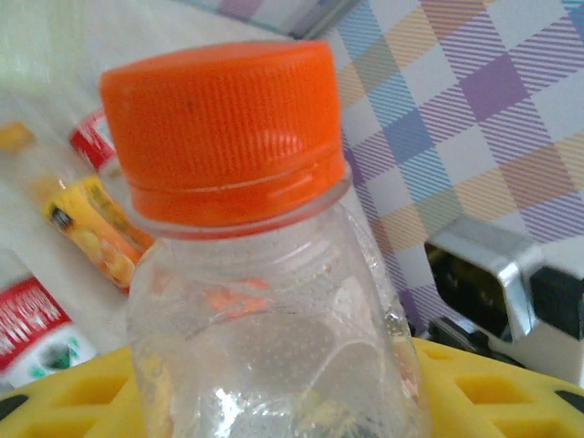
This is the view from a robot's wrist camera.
<question>Quick one: pixel 510,119 nearer the lens than pixel 48,208?</question>
<answer>no</answer>
<question>Tell me: pixel 108,20 or pixel 36,288, which is nearer the camera?</question>
<answer>pixel 36,288</answer>
<question>Assess if pixel 138,391 is at a larger distance from the camera than pixel 510,352.</question>
<answer>no</answer>
<question>Distance, pixel 108,20 to pixel 138,391 in centimetres? Just the number.</question>
<answer>58.1</answer>
<question>Find the real distance, not the image one, between pixel 543,212 and pixel 48,208. Report lengths in centimetres. Just the number.</question>
<answer>72.4</answer>
<question>What's the range from the camera to pixel 543,212 in centimetres? Just the number.</question>
<answer>61.5</answer>
